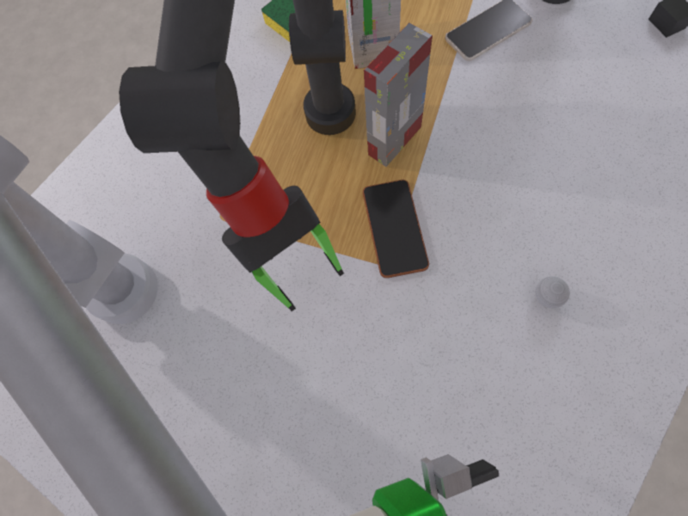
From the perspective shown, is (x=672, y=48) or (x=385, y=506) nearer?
(x=385, y=506)

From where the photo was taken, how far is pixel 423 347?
26.16 inches

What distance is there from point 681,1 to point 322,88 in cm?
60.3

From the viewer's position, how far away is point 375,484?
61.1 centimetres

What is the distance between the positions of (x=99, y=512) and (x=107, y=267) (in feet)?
1.216

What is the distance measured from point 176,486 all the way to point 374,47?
2.306 feet

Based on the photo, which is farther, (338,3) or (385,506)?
(338,3)

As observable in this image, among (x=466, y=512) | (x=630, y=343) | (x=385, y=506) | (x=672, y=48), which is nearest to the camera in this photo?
(x=385, y=506)

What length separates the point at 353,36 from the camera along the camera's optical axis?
76.5cm

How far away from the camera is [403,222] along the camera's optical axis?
720 mm

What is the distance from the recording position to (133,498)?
287mm

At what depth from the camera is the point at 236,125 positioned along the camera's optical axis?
0.388 metres

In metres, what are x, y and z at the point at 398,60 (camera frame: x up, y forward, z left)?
(0.239, 0.595, -0.066)

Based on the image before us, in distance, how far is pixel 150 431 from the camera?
0.994ft

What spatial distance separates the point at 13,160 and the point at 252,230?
179mm

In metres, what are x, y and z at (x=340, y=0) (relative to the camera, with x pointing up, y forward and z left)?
(0.465, 0.888, 0.007)

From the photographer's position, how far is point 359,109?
80.4 cm
